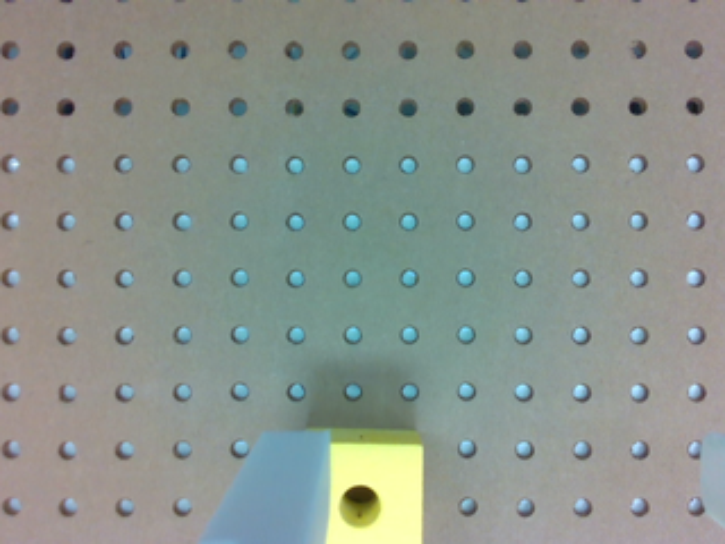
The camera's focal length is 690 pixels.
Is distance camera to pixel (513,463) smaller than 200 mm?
No.
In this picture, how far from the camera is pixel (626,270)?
About 313 mm.
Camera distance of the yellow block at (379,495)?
About 282 mm.
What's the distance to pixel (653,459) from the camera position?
About 312 mm.
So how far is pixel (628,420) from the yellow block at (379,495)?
About 118 mm.
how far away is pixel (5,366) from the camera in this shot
About 315 mm.
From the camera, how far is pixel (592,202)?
About 313 mm.
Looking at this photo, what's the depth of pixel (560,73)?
About 313 mm.
